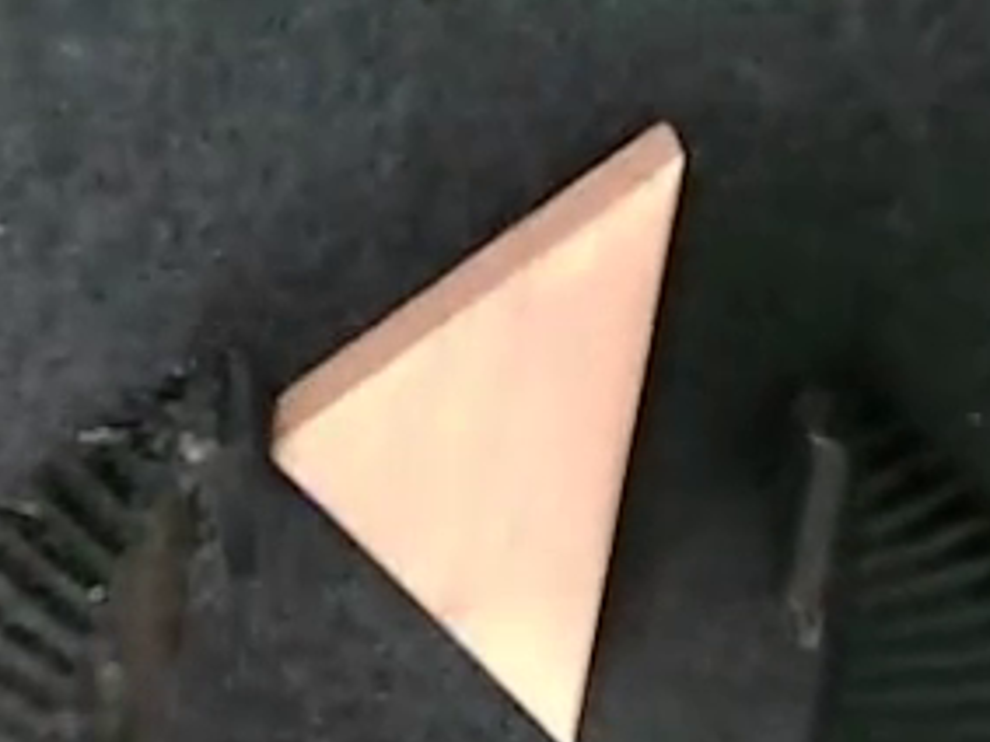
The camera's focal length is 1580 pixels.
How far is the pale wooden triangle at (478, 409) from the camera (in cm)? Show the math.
Actual size ≈ 2.4 cm
Edge pixels: (304, 376), (634, 439)
Size in pixels = sqrt((634 - 304)^2 + (439 - 376)^2) = 336 px
Depth = focal length * actual size / size in pixels = 1580 * 2.4 / 336 = 11.3 cm
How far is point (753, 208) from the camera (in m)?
0.110
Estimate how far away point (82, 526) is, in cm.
10.5
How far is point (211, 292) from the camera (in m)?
0.114
